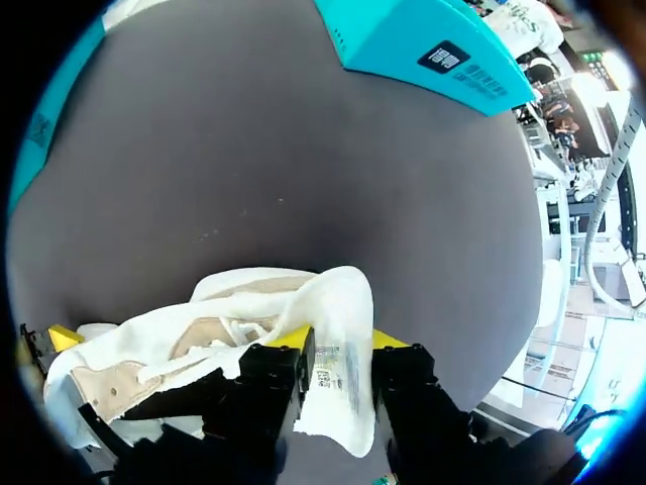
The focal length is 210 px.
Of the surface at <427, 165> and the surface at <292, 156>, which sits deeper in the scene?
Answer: The surface at <427, 165>.
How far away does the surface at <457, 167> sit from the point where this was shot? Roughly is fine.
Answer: 10 inches.
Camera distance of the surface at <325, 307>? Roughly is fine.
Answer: 4 inches.
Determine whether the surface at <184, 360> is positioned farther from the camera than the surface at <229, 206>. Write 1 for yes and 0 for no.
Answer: 0
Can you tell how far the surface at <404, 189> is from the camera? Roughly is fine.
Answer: 8 inches.
